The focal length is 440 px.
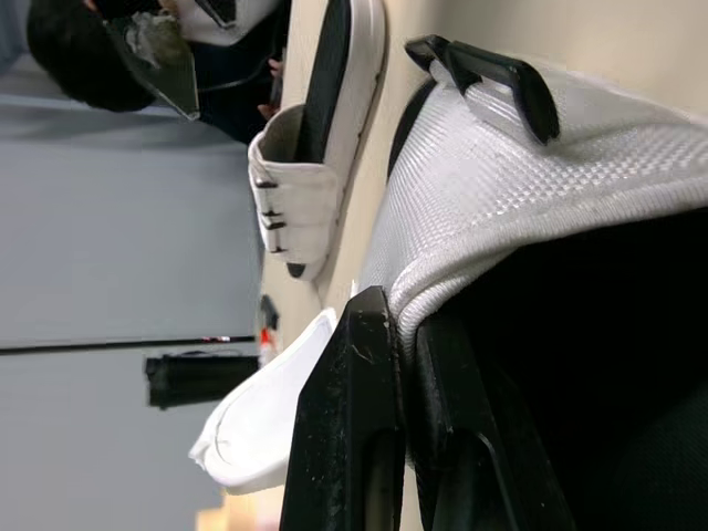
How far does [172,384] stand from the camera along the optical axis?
2.087 ft

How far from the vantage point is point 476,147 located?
0.086m

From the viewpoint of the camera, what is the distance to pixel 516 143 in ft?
0.255

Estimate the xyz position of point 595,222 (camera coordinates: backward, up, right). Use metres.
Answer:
(-0.063, 0.006, 0.034)

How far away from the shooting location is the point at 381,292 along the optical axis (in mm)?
83

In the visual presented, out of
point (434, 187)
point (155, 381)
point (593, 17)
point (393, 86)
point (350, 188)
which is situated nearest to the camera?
point (434, 187)

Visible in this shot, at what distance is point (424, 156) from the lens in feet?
0.347

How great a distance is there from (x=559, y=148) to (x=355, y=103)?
25.4 cm

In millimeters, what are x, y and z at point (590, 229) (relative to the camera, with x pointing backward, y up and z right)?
(-63, 5, 34)

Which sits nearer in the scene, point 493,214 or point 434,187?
point 493,214

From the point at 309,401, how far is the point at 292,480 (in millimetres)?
11

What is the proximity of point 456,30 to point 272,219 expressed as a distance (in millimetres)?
205

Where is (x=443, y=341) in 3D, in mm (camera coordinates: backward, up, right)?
(-66, -11, 13)

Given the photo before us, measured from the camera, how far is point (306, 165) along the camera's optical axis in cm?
33.4

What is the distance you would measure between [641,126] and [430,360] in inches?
2.05

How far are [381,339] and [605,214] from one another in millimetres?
38

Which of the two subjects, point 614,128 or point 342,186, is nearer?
point 614,128

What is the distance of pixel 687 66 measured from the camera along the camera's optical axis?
10.4cm

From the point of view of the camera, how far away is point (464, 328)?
0.223 feet

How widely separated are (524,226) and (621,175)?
0.053 ft

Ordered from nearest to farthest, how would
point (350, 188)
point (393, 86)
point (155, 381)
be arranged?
point (393, 86)
point (350, 188)
point (155, 381)

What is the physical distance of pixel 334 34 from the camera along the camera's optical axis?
31.0 centimetres

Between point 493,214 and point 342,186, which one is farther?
point 342,186
